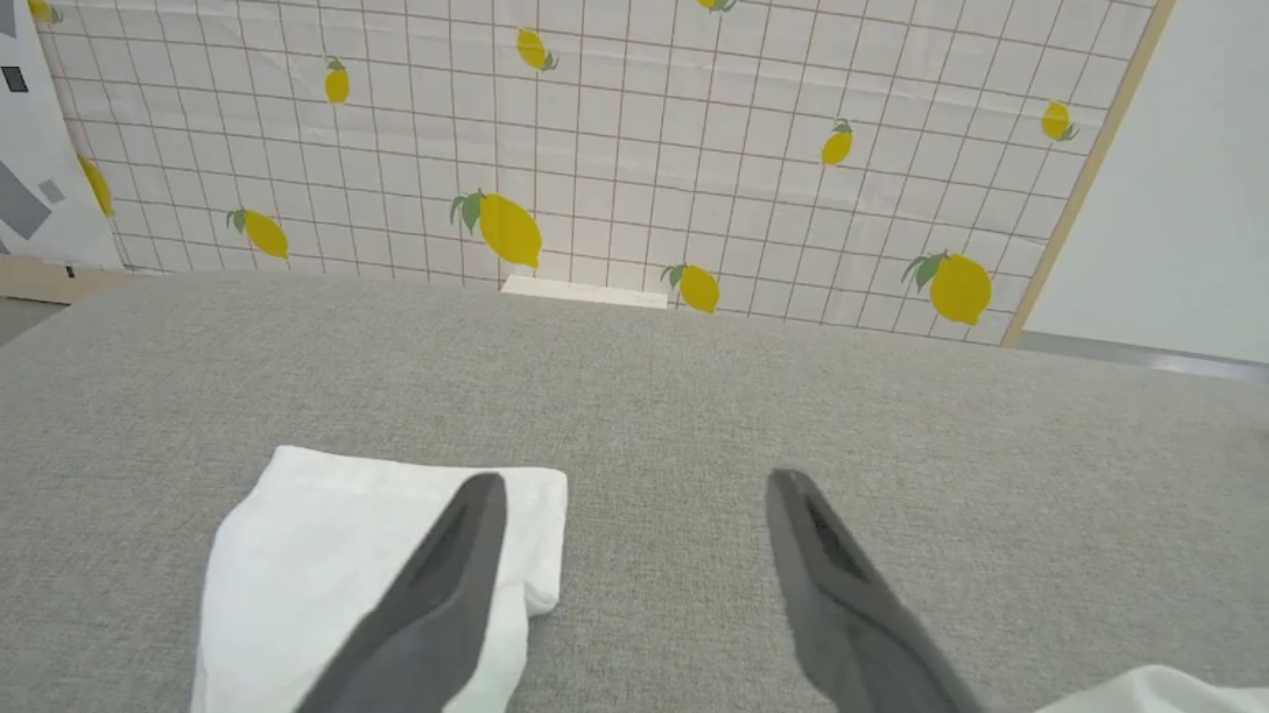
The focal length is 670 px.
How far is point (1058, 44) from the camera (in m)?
0.685
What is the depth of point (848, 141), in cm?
76.4
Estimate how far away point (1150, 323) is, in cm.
103.8
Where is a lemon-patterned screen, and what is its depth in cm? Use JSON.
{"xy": [586, 130], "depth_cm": 78.3}
